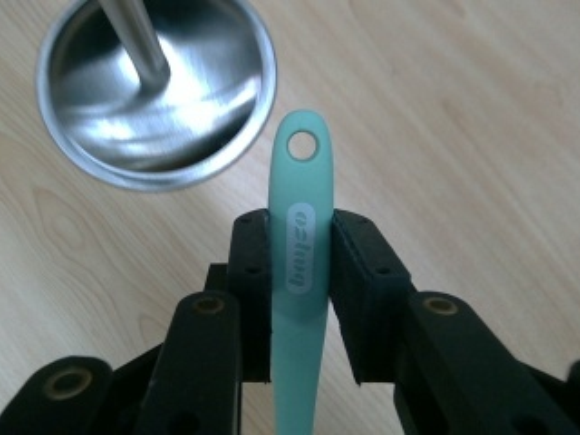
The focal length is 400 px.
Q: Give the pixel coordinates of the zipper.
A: not found
